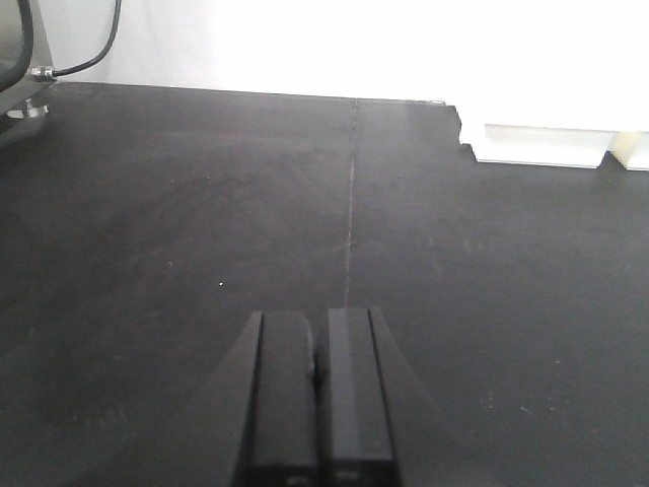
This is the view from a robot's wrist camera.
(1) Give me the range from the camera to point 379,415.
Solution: about 7.9 centimetres
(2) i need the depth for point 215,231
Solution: about 42.9 centimetres
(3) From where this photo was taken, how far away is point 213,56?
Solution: about 73.4 centimetres
